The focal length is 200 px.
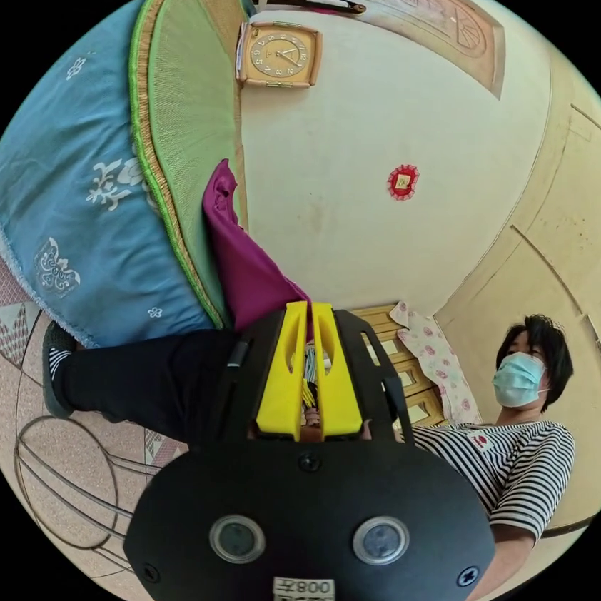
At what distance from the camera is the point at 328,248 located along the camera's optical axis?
1743 mm

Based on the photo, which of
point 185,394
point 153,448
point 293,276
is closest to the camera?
point 185,394

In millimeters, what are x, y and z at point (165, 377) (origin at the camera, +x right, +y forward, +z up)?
(-292, 358, -161)

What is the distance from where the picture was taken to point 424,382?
1887 mm

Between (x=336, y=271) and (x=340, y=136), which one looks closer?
(x=340, y=136)

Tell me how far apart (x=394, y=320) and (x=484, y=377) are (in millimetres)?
1626

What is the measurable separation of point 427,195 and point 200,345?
6.429 ft

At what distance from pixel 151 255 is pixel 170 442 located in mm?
1613

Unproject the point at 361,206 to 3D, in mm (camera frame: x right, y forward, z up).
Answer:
(482, 1478, 759)

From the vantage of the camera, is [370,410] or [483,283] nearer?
[370,410]

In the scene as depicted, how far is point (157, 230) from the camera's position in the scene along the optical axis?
291mm

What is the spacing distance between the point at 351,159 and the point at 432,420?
98.60 inches

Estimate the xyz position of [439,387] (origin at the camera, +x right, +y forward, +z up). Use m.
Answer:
(1.490, 1.720, -0.920)

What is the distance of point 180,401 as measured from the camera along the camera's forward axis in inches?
14.00

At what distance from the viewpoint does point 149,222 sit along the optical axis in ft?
0.902

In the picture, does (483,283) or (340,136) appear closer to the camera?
(340,136)

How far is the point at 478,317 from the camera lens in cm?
216.7

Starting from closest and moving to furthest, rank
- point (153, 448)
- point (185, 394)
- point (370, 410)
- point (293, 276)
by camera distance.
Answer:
point (370, 410)
point (185, 394)
point (153, 448)
point (293, 276)

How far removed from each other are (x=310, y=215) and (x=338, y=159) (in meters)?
0.469

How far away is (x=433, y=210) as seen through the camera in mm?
1533

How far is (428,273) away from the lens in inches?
86.60

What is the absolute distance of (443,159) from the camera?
115.6 centimetres

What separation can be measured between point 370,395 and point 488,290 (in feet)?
10.483
